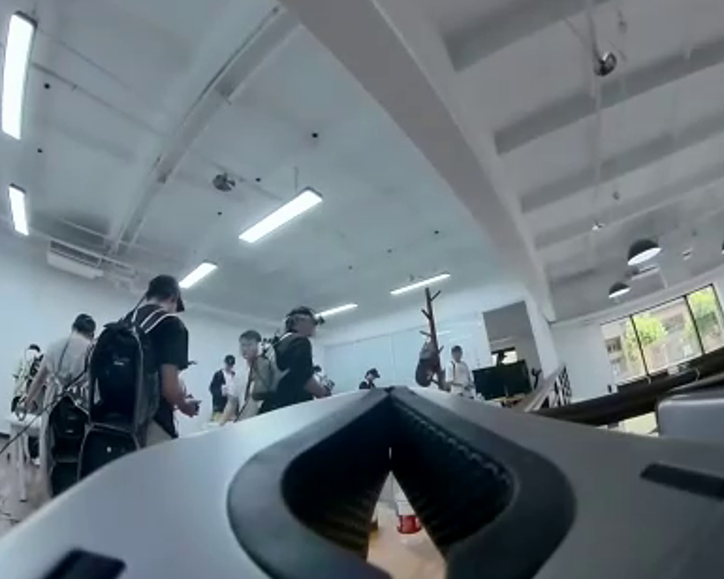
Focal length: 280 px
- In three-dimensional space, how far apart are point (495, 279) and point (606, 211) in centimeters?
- 267 centimetres
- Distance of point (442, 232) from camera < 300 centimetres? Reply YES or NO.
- NO
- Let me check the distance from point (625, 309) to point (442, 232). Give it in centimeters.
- 500 centimetres
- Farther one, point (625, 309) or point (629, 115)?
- point (625, 309)
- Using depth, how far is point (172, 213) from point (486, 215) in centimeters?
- 431 centimetres
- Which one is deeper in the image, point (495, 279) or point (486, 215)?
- point (495, 279)
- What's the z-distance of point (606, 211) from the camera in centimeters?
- 426 centimetres
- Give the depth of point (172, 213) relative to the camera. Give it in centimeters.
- 381 centimetres
